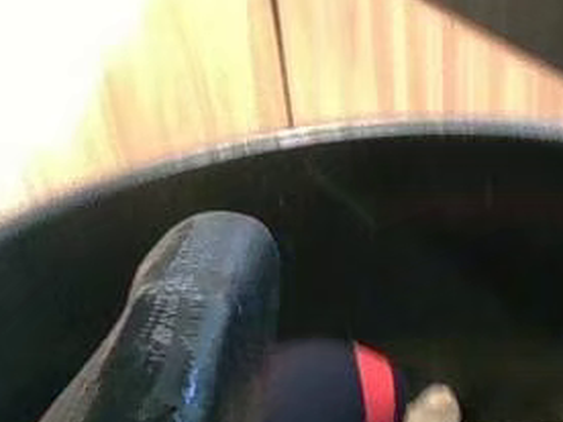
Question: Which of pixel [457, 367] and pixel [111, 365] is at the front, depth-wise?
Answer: pixel [111, 365]

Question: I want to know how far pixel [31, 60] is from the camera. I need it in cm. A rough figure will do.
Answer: approximately 119 cm

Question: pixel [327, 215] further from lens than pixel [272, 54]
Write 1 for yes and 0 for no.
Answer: 0

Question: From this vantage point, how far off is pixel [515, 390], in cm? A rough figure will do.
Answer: approximately 31 cm

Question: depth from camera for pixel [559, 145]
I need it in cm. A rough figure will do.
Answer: approximately 27 cm

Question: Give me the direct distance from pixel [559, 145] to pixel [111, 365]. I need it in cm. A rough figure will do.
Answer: approximately 23 cm

